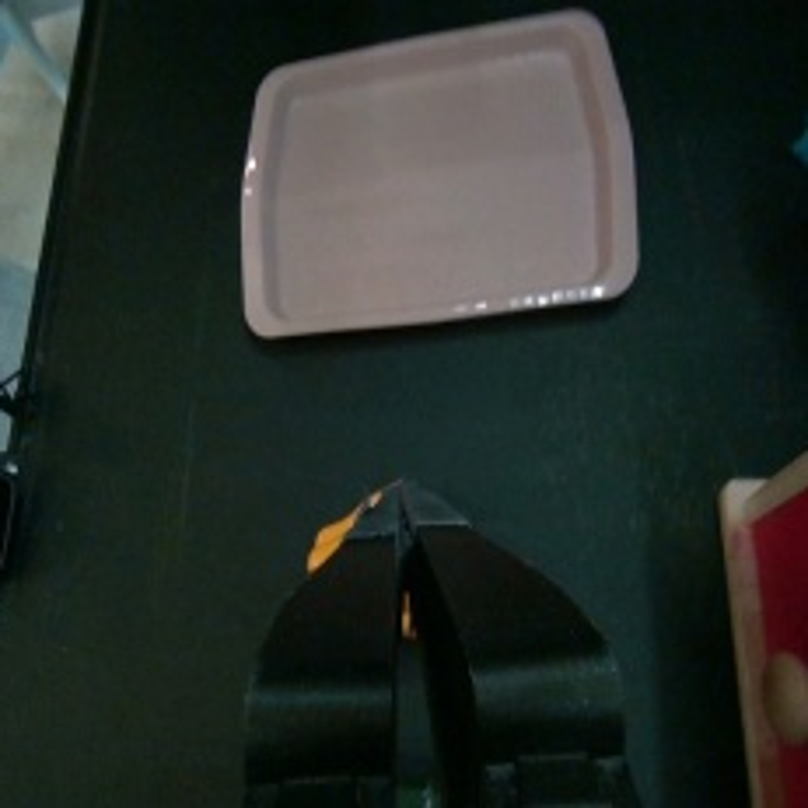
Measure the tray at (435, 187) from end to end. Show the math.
Actual span ~ 24.0 cm
Endpoints: (243, 204), (631, 149)
Span in pixels = sqrt((631 - 243)**2 + (204 - 149)**2) = 392 px
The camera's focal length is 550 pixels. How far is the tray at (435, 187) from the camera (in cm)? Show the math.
Depth = focal length * actual span / span in pixels = 550 * 24.0 / 392 = 33.7 cm
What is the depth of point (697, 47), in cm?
34.7
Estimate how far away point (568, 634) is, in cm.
7.8
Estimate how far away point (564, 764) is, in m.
0.07
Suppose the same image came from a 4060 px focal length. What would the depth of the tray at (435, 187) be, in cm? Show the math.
Depth = focal length * actual span / span in pixels = 4060 * 24.0 / 392 = 248.6 cm
